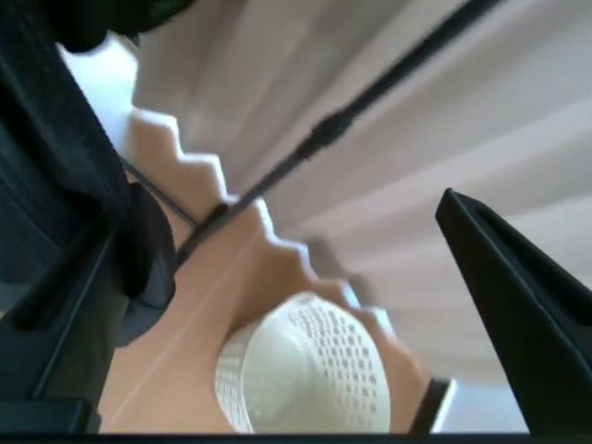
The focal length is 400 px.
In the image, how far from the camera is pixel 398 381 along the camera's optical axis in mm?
1432

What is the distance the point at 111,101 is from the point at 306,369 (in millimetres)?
1032

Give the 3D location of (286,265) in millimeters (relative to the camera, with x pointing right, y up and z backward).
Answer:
(-33, -148, -1350)

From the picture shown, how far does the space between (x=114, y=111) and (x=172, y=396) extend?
85.9 centimetres

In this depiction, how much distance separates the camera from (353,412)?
109.5cm

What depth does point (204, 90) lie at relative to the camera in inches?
37.40

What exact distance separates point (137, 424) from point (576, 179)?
1.112 m

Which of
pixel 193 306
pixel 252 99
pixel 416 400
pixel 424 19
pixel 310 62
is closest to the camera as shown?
pixel 424 19

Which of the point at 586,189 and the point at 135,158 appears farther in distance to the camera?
the point at 135,158

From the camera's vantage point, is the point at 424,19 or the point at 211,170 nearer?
the point at 424,19

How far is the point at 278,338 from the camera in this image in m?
1.265

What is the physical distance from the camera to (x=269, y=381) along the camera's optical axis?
121.5 cm

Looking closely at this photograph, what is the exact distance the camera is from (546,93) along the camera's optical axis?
57.1cm

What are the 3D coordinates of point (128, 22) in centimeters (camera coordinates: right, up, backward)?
(-26.2, 31.3, -60.4)

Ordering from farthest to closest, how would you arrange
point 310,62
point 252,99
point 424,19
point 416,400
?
point 416,400 → point 252,99 → point 310,62 → point 424,19

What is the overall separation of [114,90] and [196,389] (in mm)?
935

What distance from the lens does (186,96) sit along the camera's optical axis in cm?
108.1

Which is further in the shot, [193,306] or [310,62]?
[193,306]

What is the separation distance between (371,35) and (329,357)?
0.908 m

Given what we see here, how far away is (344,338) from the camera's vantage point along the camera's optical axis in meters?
1.127

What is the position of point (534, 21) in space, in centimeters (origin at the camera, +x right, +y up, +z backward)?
(31.0, 26.2, -54.2)

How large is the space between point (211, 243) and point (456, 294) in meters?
0.709

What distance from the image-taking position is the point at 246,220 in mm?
1316
